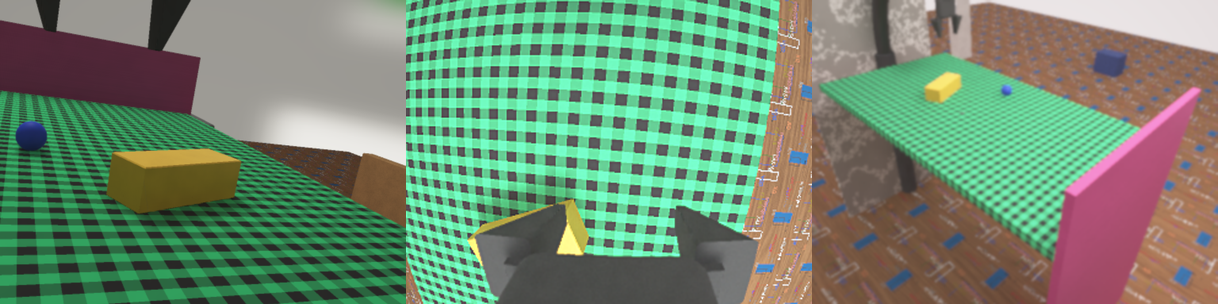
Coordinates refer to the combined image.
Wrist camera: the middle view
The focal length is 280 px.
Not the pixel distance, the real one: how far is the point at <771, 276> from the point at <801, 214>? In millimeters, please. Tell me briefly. The point at <771, 276> and the point at <801, 214> sit about 384 mm from each other.
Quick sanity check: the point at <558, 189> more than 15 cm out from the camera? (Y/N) Y
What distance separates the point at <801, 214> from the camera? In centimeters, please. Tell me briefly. Looking through the camera, the point at <801, 214> is about 110.6 cm away.
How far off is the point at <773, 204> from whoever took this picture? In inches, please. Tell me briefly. The point at <773, 204> is at a depth of 43.8 in.
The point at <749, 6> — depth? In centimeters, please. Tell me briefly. Along the camera's viewing axis, the point at <749, 6> is 27.3 cm out.
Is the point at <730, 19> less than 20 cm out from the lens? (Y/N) N
